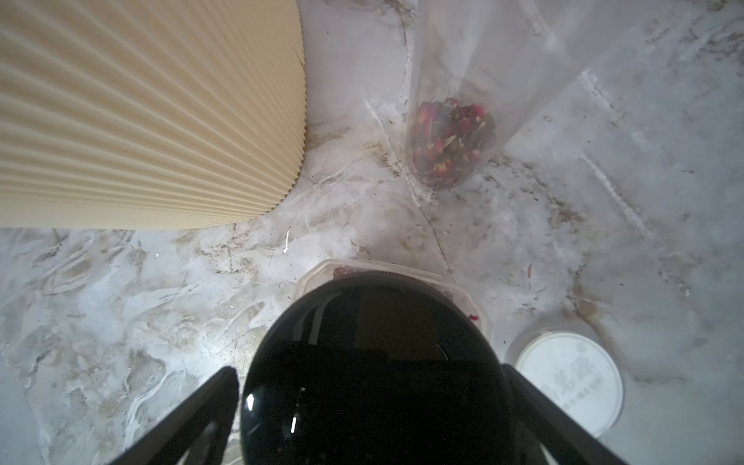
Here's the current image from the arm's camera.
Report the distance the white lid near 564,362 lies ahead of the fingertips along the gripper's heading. 5.0cm
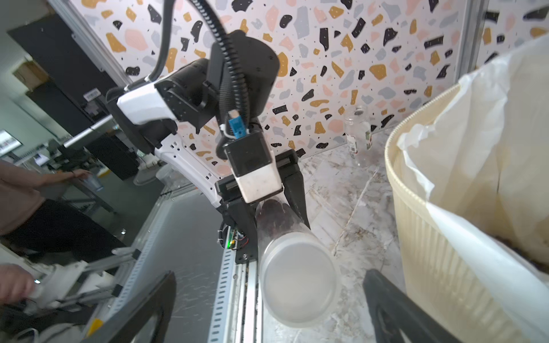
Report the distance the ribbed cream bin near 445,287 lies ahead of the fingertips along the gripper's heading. 5.6cm
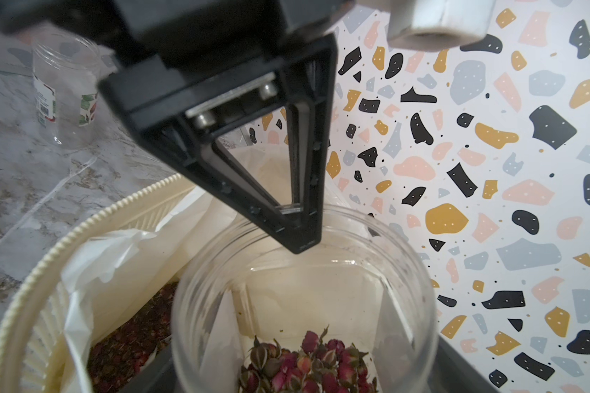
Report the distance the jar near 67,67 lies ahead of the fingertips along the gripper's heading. 29.0cm
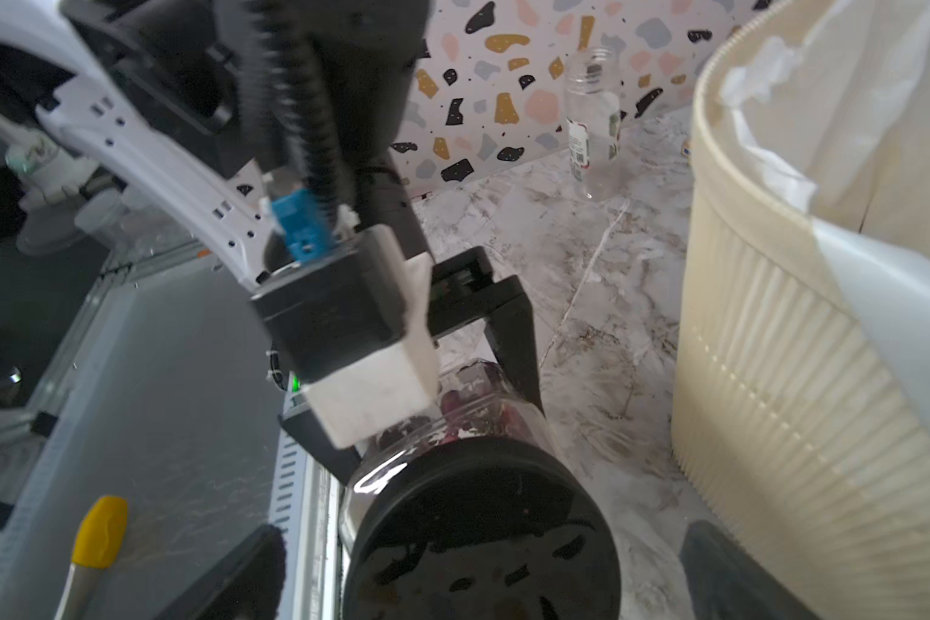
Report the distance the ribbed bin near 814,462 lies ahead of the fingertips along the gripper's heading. 6.6cm
